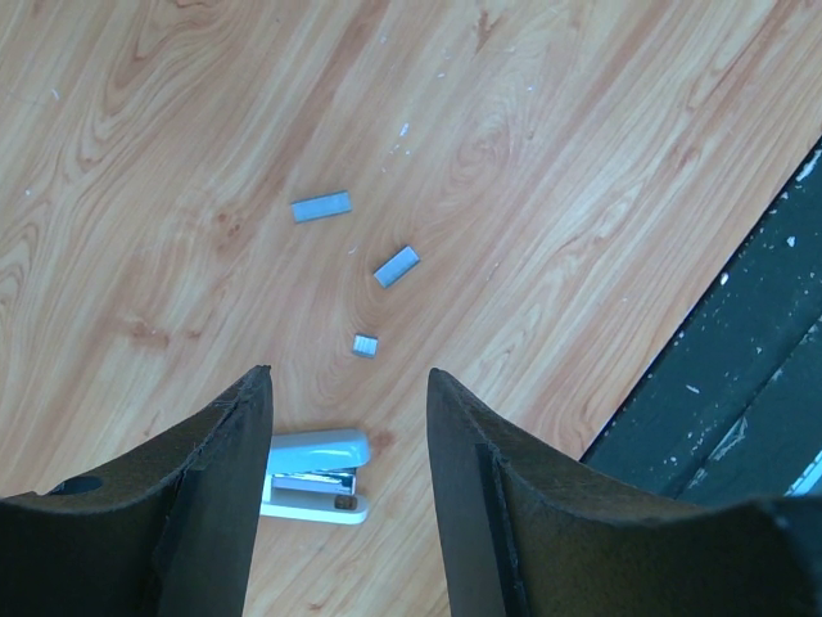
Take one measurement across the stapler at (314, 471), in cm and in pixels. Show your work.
Physical size ≈ 5.5 cm
Edges: (313, 521), (316, 433)
Size in the image = √((316 − 313)² + (521 − 433)²) = 88 px
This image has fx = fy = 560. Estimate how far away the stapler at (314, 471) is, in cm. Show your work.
Distance = focal length × physical size / size in the image = 560 × 5.5 / 88 = 35.0 cm
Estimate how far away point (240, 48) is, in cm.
33.6
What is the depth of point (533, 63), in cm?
32.9
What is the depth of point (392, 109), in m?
0.337
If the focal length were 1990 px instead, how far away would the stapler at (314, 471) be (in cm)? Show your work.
Distance = focal length × physical size / size in the image = 1990 × 5.5 / 88 = 124.4 cm
